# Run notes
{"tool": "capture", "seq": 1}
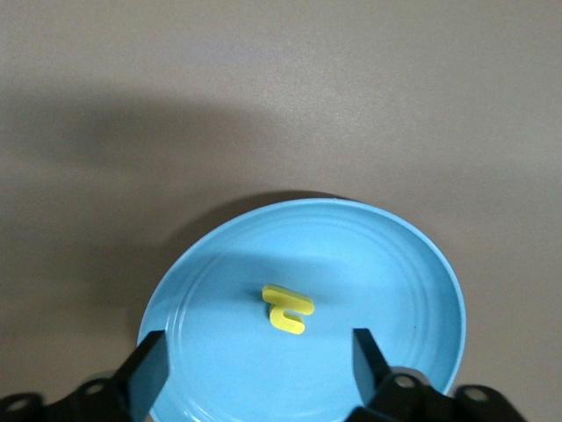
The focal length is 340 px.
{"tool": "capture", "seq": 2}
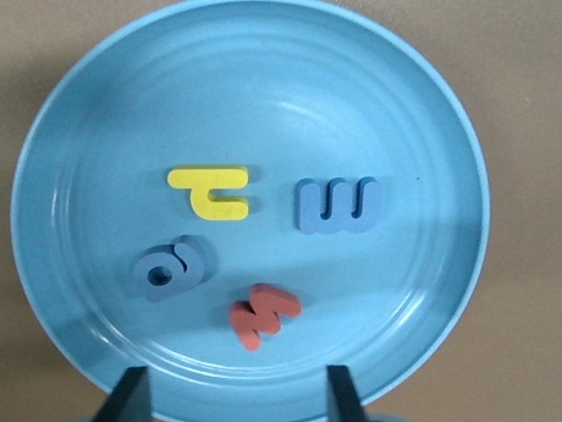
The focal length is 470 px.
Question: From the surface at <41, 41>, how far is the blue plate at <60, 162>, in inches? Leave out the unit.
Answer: 1.9

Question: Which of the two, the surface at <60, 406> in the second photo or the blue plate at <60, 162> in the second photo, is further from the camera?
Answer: surface at <60, 406> in the second photo

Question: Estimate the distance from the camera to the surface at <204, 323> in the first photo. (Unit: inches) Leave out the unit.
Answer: 8.1

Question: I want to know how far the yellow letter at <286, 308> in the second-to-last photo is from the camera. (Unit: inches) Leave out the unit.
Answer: 8.0

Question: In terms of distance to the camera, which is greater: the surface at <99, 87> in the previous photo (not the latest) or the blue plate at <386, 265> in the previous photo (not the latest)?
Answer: blue plate at <386, 265> in the previous photo (not the latest)

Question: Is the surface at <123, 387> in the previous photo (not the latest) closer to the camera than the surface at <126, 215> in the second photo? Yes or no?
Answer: Yes.

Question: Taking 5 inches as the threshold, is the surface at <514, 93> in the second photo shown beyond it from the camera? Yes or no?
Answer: Yes.

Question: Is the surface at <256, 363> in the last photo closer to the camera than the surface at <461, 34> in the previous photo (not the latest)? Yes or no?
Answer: No.

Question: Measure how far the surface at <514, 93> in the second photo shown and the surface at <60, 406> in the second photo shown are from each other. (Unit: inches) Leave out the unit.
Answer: 10.6

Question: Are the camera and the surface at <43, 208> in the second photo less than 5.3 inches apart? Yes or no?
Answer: No.

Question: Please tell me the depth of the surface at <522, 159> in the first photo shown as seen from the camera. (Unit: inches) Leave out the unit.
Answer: 8.2

